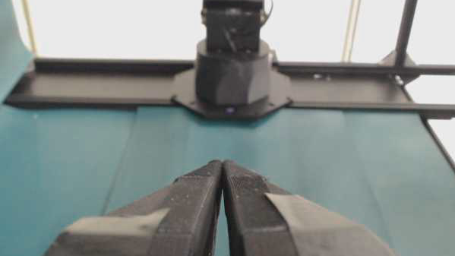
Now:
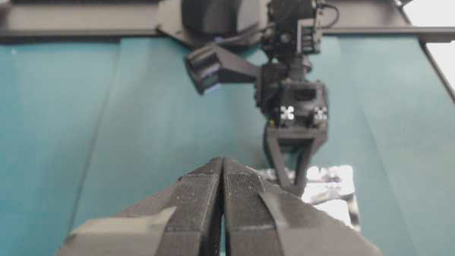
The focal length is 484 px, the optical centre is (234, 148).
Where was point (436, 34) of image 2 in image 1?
[436, 111]
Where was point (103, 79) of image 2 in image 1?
[119, 143]
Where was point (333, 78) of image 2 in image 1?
[338, 149]
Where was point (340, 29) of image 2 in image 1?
[345, 104]
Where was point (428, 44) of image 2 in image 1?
[429, 120]
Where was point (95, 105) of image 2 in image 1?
[110, 167]
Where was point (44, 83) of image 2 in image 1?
[63, 146]
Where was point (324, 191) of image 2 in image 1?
hidden
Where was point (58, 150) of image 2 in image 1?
[73, 208]
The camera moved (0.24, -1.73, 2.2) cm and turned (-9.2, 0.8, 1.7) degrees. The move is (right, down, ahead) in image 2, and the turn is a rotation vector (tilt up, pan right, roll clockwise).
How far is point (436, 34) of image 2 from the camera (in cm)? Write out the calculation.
In image 1: (436, 111)
Lens distortion: small
Corrected for the turn = (436, 111) rotated by (9.2, -0.8, -1.7) degrees = (431, 26)
Shift in y = 26 − 34 = -8 px, too small to triangulate
Depth ≈ 71.5 cm
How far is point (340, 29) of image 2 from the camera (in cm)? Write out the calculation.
In image 1: (345, 104)
Lens distortion: small
Corrected for the turn = (345, 104) rotated by (9.2, -0.8, -1.7) degrees = (338, 21)
Shift in y = 21 − 29 = -8 px, too small to triangulate
Depth ≈ 71.7 cm
